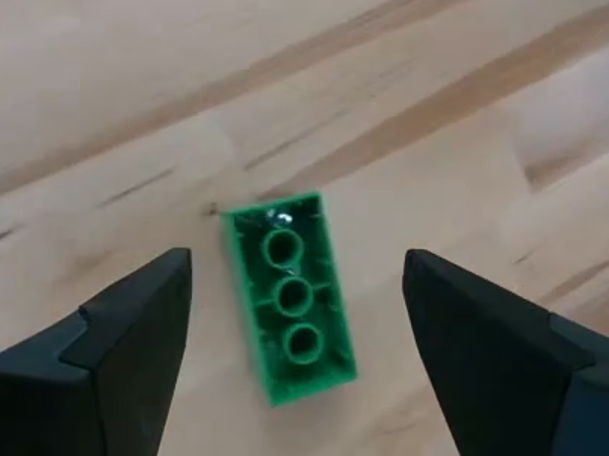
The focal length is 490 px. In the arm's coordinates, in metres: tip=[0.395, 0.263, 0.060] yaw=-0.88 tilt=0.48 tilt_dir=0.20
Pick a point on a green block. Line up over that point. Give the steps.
Green block: at (292, 298)
Spot straight below the gripper: (254, 258)
Error right in the picture ≈ 0.013 m
Error up in the picture ≈ -0.013 m
Picture right, in the arm's axes = (cos(yaw), sin(yaw)) = (cos(-0.88), sin(-0.88)) = (0.637, -0.771)
Picture up, in the arm's axes = (-sin(yaw), cos(yaw)) = (0.771, 0.637)
Move = error right × picture right + error up × picture up = 0.013 × (0.637, -0.771) + (-0.013) × (0.771, 0.637) = (-0.002, -0.018) m
New position = tip + move = (0.395, 0.263) + (-0.002, -0.018) = (0.393, 0.245) m
Distance to move = √((-0.002)² + (-0.018)²) = 0.018 m
Already lined up (within 0.02 m)? 0.018 < 0.02, so yes
